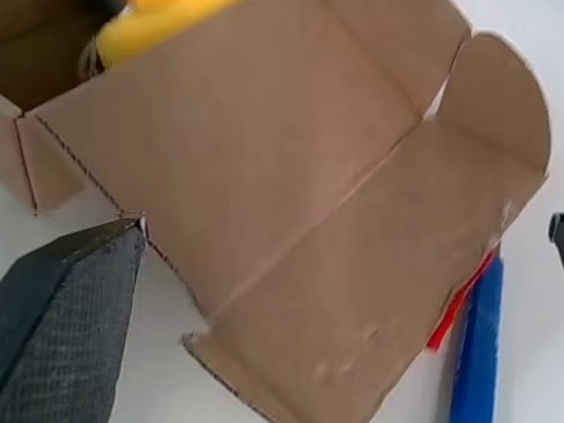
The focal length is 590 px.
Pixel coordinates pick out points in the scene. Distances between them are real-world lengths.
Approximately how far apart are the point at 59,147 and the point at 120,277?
3.78 inches

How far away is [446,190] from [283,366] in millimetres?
105

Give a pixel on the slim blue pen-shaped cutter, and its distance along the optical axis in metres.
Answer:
(471, 392), 0.187 metres

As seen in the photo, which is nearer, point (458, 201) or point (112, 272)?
point (112, 272)

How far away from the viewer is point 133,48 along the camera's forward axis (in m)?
0.220

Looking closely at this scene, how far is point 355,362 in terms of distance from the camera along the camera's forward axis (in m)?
0.193

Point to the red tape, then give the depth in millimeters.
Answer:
[461, 299], 219 millimeters

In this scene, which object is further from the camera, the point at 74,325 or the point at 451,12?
the point at 451,12

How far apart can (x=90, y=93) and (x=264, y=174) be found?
65 mm

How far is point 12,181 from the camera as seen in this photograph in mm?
211

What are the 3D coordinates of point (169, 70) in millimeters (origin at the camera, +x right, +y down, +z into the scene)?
(-38, -47, 200)

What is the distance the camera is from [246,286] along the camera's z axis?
20.3 centimetres

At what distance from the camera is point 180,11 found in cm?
22.8

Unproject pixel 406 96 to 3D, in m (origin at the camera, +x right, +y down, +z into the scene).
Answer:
(0.057, -0.053, 0.266)

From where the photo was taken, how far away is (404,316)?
0.206 meters

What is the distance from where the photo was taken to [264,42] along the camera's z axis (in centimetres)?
22.7

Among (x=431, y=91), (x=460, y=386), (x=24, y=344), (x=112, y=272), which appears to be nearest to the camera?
(x=24, y=344)

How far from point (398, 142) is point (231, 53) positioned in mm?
87

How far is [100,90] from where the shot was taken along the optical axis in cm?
18.5
